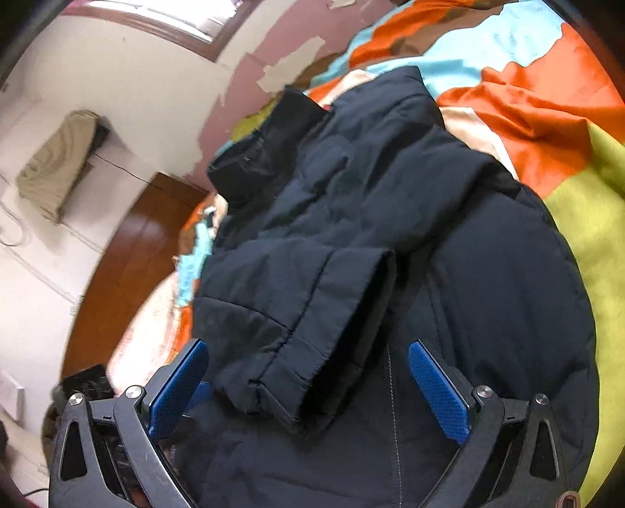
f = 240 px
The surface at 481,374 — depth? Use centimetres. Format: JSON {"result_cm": 7.9}
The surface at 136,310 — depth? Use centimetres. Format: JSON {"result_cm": 99.0}
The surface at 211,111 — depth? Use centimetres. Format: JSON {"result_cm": 97.3}
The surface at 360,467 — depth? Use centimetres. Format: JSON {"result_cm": 9.5}
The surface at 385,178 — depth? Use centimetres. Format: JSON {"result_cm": 15.4}
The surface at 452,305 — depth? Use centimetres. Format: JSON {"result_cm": 10.8}
